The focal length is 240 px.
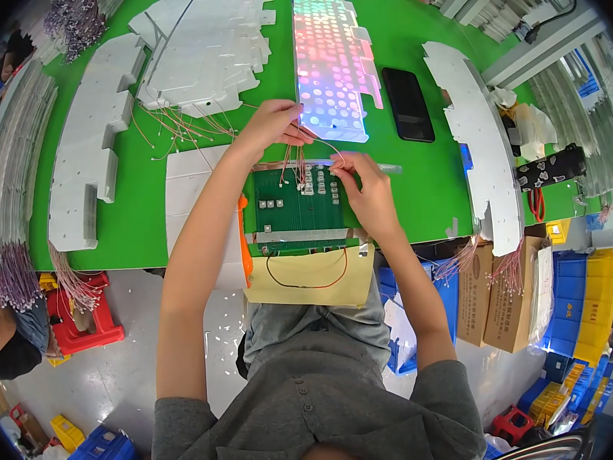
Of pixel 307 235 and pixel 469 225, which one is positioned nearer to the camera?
pixel 307 235

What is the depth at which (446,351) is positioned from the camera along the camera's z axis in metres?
0.28

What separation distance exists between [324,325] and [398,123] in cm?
40.3

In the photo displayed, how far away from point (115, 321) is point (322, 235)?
119.0 centimetres

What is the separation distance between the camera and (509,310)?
0.63 meters

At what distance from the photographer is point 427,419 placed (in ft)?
0.54

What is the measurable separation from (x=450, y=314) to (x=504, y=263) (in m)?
0.73

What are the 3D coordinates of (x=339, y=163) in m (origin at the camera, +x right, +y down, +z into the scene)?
(0.045, -0.090, 0.312)

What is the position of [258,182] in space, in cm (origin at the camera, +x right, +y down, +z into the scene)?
(-6.6, -6.6, 31.8)

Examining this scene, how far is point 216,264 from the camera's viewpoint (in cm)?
27.6

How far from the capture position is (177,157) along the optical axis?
30.9 cm

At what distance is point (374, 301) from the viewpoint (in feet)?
1.48

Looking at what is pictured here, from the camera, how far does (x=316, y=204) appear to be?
12.72 inches

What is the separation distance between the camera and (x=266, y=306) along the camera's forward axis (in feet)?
1.52

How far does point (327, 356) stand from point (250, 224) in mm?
250

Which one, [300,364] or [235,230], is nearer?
[235,230]

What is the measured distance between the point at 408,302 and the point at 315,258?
0.522ft

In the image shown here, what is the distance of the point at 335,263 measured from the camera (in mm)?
324

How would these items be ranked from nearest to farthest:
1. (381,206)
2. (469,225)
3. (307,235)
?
(381,206) → (307,235) → (469,225)

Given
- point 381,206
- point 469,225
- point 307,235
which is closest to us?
point 381,206

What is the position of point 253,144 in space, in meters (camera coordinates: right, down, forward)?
(-0.060, -0.098, 0.252)

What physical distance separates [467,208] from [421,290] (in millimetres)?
190
